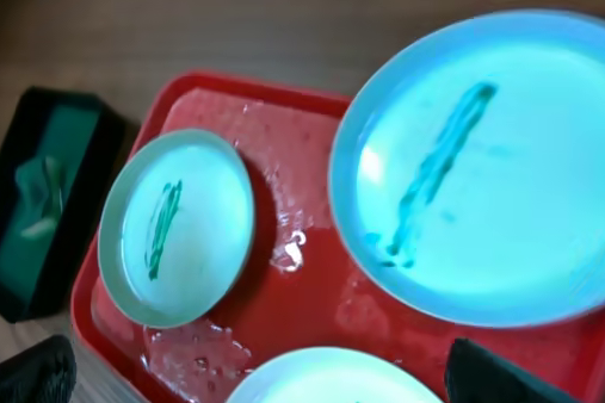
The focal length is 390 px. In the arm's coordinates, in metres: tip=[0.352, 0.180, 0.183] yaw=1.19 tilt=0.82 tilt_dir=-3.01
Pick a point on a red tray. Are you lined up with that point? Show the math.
Red tray: pixel (304, 302)
Spot straight below the gripper: (394, 332)
Gap right in the image ≈ -0.063 m
Gap up in the image ≈ 0.020 m
Image right, in the arm's axes = (cos(yaw), sin(yaw)) = (cos(1.19), sin(1.19)) = (0.372, 0.928)
Image up, in the arm's axes = (-sin(yaw), cos(yaw)) = (-0.928, 0.372)
Move = gap right * image right + gap up * image up = -0.063 * (0.372, 0.928) + 0.020 * (-0.928, 0.372) = (-0.042, -0.051) m
Target = tip + move = (0.352, 0.180) + (-0.042, -0.051) = (0.310, 0.129) m
Length of the move = sqrt((-0.042)^2 + (-0.051)^2) = 0.066 m
Lined up (within 0.02 m)? 0.066 >= 0.02, so no
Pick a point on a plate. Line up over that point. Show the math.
Plate: pixel (177, 215)
Spot straight below the gripper: (394, 332)
Gap right in the image ≈ -0.192 m
Gap up in the image ≈ 0.103 m
Image right, in the arm's axes = (cos(yaw), sin(yaw)) = (cos(1.19), sin(1.19)) = (0.372, 0.928)
Image up, in the arm's axes = (-sin(yaw), cos(yaw)) = (-0.928, 0.372)
Move = gap right * image right + gap up * image up = -0.192 * (0.372, 0.928) + 0.103 * (-0.928, 0.372) = (-0.167, -0.140) m
Target = tip + move = (0.352, 0.180) + (-0.167, -0.140) = (0.185, 0.040) m
Length of the move = sqrt((-0.167)^2 + (-0.140)^2) = 0.218 m
Already lined up (within 0.02 m)? 0.218 >= 0.02, so no
